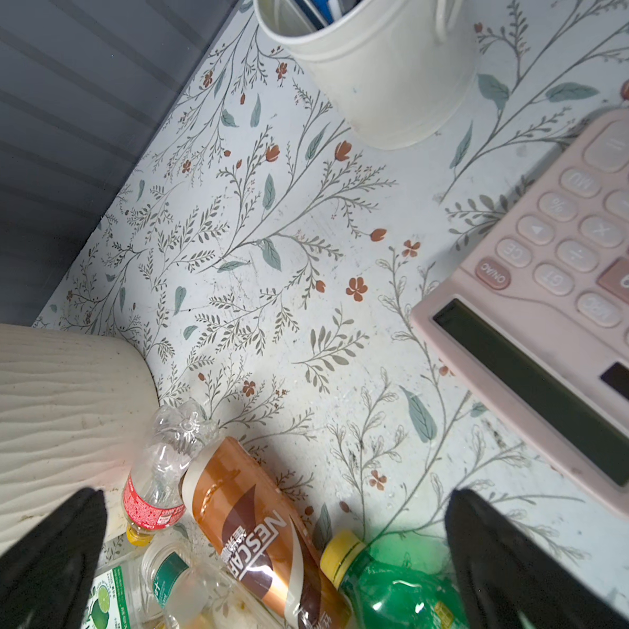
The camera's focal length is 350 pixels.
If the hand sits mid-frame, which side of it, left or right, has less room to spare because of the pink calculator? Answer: right
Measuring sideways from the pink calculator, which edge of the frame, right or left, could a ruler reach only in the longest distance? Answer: left
